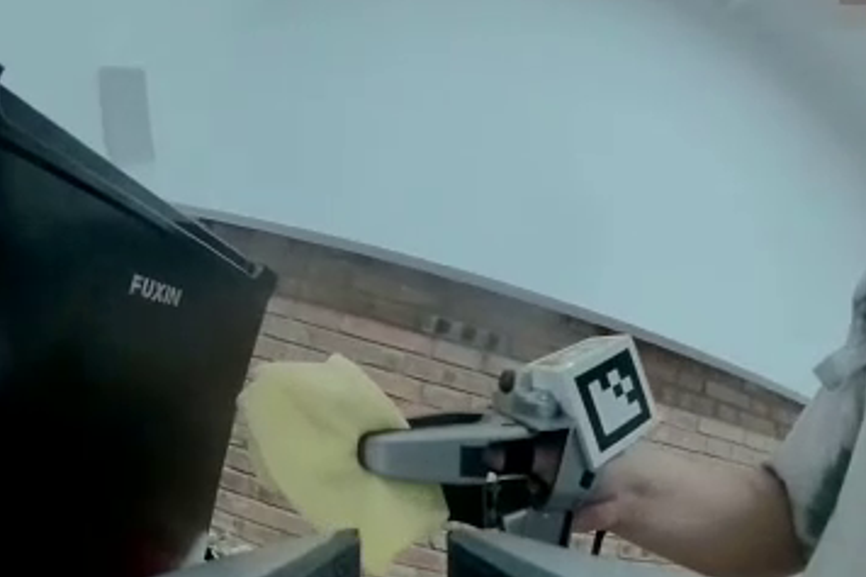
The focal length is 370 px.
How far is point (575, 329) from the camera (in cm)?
93.0
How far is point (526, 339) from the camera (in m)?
0.924
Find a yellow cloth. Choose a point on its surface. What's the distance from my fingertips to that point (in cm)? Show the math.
Where the fingertips would meet: pixel (429, 515), depth: about 11.0 cm
Yellow cloth: pixel (310, 415), depth: about 21.0 cm
Forward = object depth - fingertip depth = 21.0 - 11.0 = 10.0 cm
Right of the fingertips: about -6.3 cm
Down from the fingertips: about -1.3 cm
Distance = sqrt(forward^2 + right^2 + down^2) = sqrt(10.0^2 + (-6.3)^2 + (-1.3)^2) = 11.9 cm
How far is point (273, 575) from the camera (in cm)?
7.5
